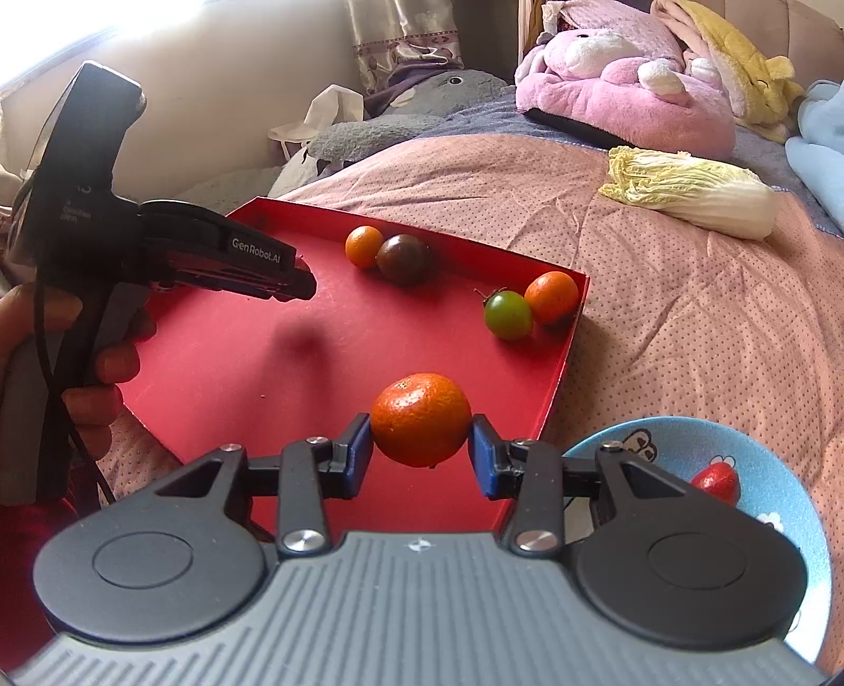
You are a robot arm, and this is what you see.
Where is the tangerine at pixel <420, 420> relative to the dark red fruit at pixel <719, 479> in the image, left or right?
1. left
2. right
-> 1
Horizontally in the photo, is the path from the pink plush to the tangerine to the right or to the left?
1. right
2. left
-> 2
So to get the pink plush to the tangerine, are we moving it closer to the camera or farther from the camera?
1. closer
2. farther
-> 1
